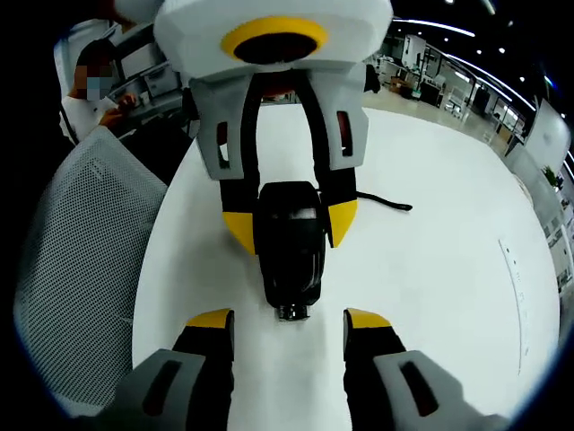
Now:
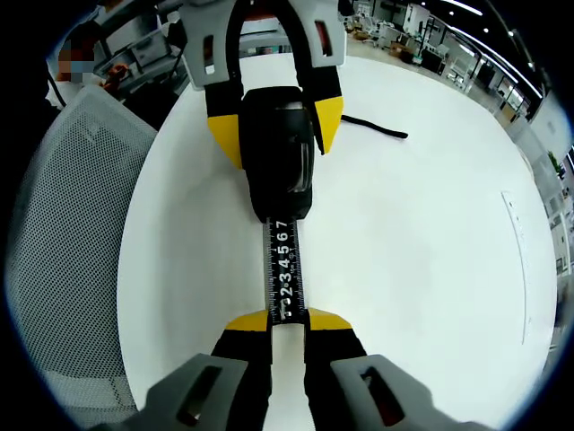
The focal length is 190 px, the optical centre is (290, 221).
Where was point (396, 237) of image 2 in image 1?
[392, 313]
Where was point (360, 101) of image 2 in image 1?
[368, 167]
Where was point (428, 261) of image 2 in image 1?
[419, 330]
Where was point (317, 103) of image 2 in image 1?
[330, 208]
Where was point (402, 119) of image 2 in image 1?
[405, 184]
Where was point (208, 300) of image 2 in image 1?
hidden
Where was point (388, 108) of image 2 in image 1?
[395, 172]
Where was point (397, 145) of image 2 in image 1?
[402, 217]
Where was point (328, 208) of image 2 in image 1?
[333, 290]
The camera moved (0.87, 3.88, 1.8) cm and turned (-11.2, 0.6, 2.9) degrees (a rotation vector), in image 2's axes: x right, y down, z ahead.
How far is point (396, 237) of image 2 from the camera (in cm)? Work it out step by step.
Match in image 1: (392, 313)
Lens distortion: too large to triangulate
Estimated depth: about 14.5 cm
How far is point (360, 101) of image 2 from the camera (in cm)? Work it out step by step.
Match in image 1: (368, 167)
Lens distortion: too large to triangulate
Estimated depth: about 22.6 cm
